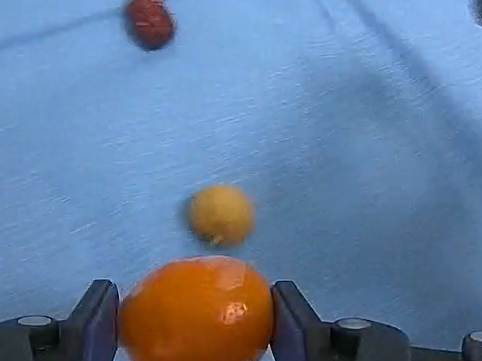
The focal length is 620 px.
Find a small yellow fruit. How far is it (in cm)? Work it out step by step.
Position in the image: (219, 213)
Edges: (184, 215), (253, 215)
Span in pixels = 253 - 184 = 69 px
Physical span ≈ 3.0 cm
Distance from the camera = focal length * physical span / span in pixels = 620 * 3.0 / 69 = 27.0 cm
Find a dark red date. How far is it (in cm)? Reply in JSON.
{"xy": [148, 17], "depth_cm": 31.5}
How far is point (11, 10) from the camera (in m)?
0.326
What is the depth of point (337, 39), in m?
0.336
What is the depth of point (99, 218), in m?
0.270
